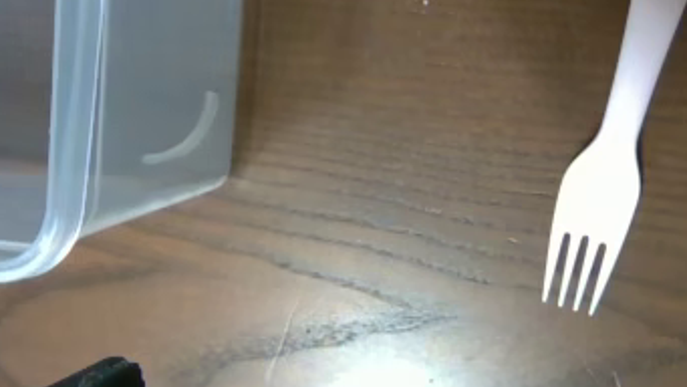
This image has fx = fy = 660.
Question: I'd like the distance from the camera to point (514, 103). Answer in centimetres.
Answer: 21.5 cm.

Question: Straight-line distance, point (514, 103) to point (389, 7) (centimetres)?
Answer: 5.5 cm.

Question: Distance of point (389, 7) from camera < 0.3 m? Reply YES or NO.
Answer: YES.

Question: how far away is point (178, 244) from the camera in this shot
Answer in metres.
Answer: 0.261 m.

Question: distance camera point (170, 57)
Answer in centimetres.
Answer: 22.2 cm.

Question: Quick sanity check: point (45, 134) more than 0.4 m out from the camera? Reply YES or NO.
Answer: NO.

